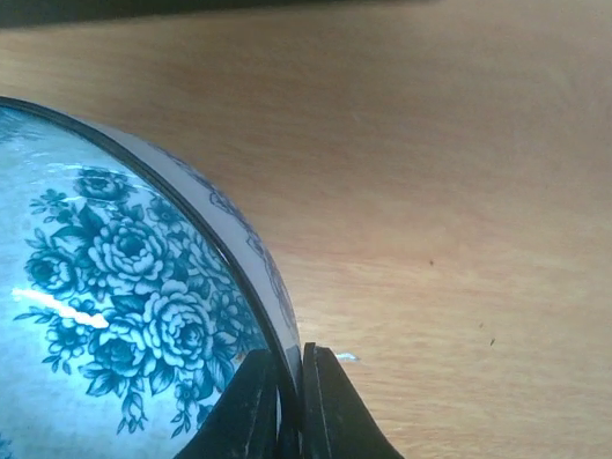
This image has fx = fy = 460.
<question>which one is more distant the spot at pixel (172,186) or the spot at pixel (441,141)</question>
<answer>The spot at pixel (441,141)</answer>
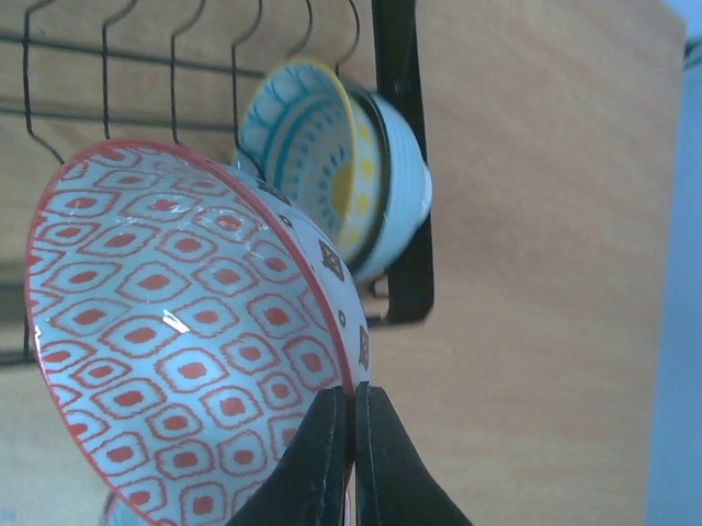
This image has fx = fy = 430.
<question>which one is more distant the spot at pixel (321,92) or the spot at pixel (618,347)</question>
<answer>The spot at pixel (618,347)</answer>
